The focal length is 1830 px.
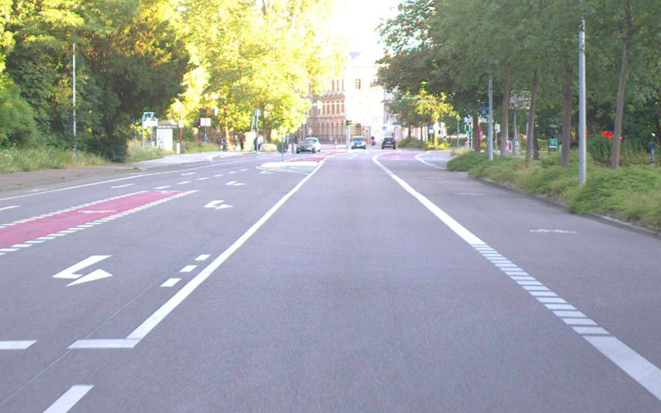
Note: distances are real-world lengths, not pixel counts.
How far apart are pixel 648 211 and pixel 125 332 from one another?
2049 cm

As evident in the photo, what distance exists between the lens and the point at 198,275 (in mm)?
19748

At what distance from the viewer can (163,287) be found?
1821 centimetres

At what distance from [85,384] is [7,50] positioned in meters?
67.3

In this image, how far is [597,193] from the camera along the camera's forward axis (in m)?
38.9

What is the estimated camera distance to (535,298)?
17375mm

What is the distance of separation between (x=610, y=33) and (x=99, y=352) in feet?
96.5

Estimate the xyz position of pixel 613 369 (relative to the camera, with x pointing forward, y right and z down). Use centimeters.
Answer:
(1204, 187, 107)

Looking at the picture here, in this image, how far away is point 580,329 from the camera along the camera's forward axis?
14.5 meters

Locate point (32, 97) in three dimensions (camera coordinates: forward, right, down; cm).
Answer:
(7717, -1257, -459)

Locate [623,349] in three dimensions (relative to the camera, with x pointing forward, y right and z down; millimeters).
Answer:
(13258, 2135, 1034)

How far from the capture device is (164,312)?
1561 centimetres

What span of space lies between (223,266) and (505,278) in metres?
3.19

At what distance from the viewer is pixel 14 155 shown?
7514 cm

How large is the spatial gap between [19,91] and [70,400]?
224ft

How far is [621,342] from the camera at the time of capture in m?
13.7

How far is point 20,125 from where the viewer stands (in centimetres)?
7812
